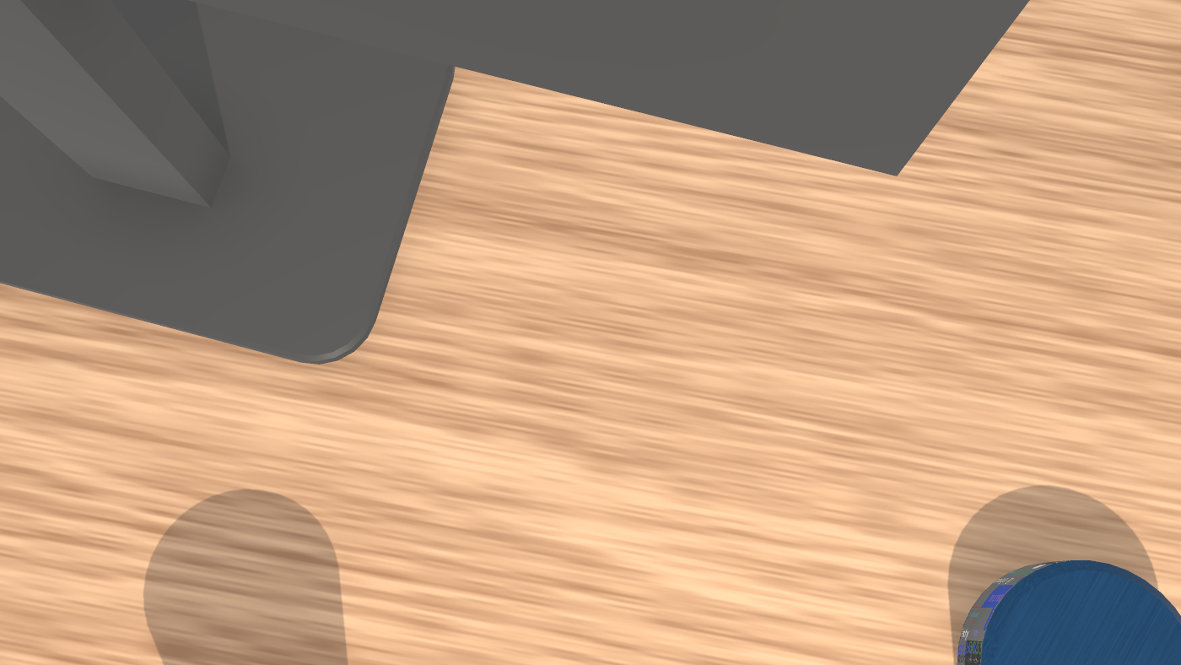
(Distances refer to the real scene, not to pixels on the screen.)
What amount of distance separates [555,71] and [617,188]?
168 millimetres

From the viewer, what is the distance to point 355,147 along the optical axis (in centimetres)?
48.8

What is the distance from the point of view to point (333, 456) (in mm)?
465

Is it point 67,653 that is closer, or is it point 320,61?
point 67,653

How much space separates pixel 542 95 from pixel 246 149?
135 mm

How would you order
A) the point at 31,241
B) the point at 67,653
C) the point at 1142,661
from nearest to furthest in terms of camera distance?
the point at 1142,661 → the point at 67,653 → the point at 31,241

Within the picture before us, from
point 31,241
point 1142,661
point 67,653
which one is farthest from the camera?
point 31,241

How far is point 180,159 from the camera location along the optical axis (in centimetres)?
43.9

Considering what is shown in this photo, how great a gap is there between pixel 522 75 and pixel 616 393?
174mm

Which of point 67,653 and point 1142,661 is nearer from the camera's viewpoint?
point 1142,661

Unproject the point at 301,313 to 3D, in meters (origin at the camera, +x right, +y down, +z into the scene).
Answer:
(-0.123, -0.008, 0.469)

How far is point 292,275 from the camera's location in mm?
473

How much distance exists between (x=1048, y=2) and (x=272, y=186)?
370mm

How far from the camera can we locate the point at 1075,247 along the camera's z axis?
492mm

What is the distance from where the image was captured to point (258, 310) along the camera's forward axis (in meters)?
0.469

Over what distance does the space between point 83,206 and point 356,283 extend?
4.93 inches

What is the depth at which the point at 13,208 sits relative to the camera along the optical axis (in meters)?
0.479

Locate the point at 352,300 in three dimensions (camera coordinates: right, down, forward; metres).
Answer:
(-0.102, -0.014, 0.471)

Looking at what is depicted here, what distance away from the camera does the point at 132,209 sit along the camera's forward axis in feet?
1.573

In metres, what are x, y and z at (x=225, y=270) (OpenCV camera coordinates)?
(-0.157, -0.027, 0.473)

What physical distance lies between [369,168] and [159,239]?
0.312ft

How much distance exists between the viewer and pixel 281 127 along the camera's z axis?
489 millimetres
